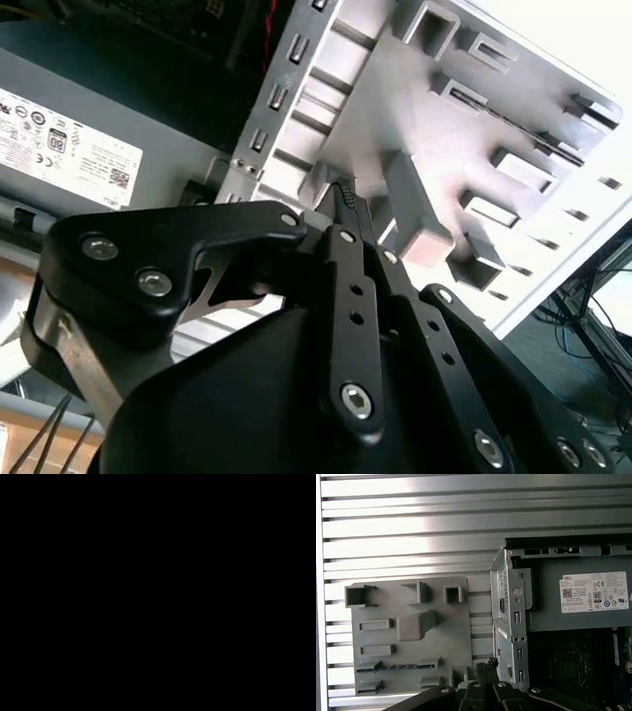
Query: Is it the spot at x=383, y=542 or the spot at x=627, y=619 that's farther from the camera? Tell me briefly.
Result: The spot at x=383, y=542, by depth.
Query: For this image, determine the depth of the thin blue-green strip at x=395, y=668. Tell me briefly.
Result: Looks like 14 in.
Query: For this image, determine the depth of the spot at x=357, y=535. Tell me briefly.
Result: Somewhere near 15 in.
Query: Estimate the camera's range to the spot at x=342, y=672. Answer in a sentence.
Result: I'd estimate 14 in.
